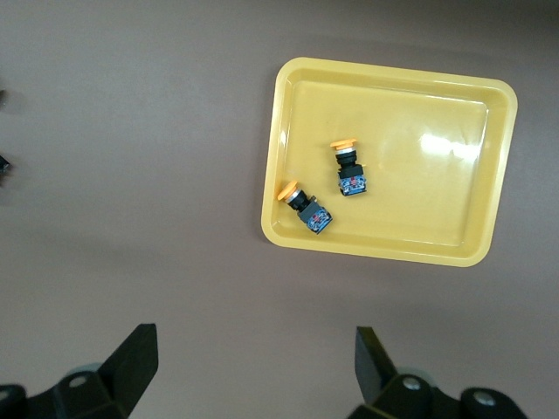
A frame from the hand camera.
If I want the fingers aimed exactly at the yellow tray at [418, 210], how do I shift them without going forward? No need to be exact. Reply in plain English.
Needs 22 centimetres right and 2 centimetres up to point at the yellow tray.
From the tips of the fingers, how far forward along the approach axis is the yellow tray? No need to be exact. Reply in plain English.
Approximately 34 centimetres.
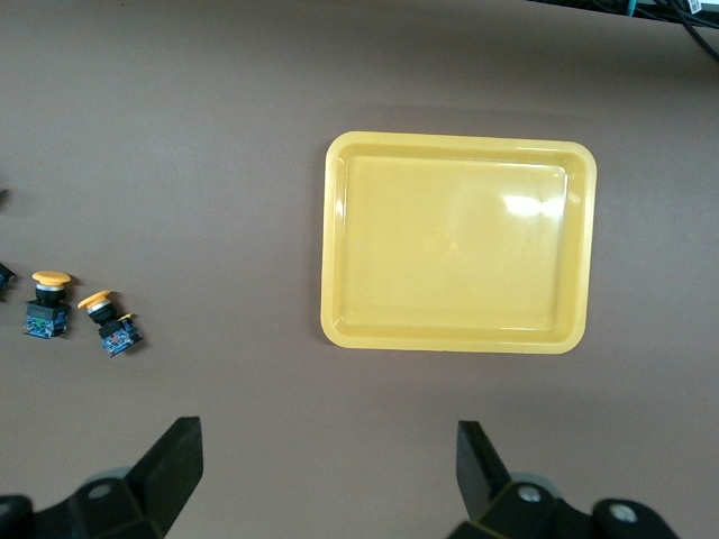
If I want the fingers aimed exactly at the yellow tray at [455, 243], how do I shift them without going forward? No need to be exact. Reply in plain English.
Needs 13 centimetres right and 5 centimetres up to point at the yellow tray.
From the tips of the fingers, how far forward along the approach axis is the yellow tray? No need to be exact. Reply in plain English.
Approximately 40 centimetres.
